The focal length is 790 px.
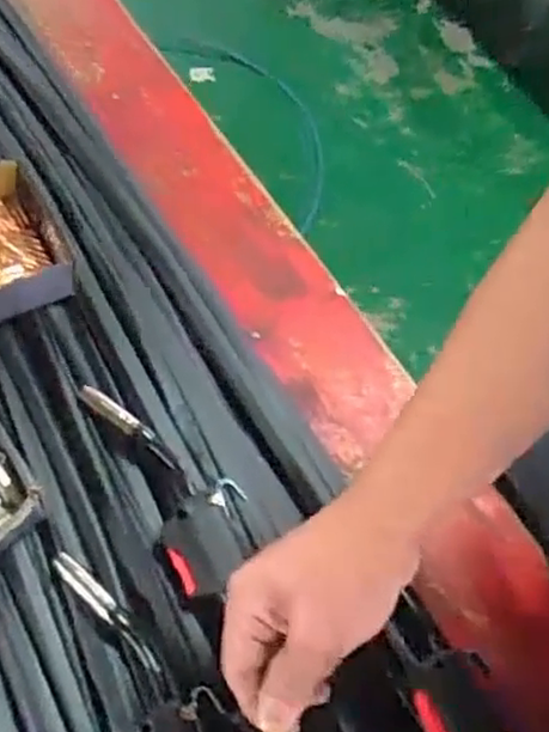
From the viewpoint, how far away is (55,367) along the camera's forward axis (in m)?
0.634

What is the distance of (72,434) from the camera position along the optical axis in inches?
24.24

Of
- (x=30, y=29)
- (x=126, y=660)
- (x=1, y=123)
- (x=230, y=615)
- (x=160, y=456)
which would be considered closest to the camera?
(x=230, y=615)

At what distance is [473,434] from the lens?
0.432 meters

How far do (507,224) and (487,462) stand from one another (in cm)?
140.8

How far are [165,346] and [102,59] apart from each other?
37.8cm

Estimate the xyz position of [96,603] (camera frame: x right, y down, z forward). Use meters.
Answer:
(-0.127, 0.163, 0.556)

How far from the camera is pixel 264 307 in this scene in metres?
0.728

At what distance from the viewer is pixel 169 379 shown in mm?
660

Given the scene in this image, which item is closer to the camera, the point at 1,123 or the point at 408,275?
the point at 1,123

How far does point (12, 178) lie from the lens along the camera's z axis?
0.671 m

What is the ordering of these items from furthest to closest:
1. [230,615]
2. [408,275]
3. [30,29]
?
[408,275]
[30,29]
[230,615]

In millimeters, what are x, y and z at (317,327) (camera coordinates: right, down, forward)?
(35, -38, 727)

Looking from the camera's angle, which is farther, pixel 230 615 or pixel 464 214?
pixel 464 214

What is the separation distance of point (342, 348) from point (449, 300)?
0.958m

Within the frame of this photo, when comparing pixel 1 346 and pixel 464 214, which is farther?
pixel 464 214

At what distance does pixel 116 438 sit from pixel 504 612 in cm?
32.9

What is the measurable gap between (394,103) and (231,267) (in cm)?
128.7

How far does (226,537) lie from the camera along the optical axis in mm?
576

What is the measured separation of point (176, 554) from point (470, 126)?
159.3 cm

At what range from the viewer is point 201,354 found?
2.275ft

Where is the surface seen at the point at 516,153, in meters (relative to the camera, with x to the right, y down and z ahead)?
(0.547, -0.501, 1.883)

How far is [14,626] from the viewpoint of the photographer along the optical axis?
55.7 centimetres
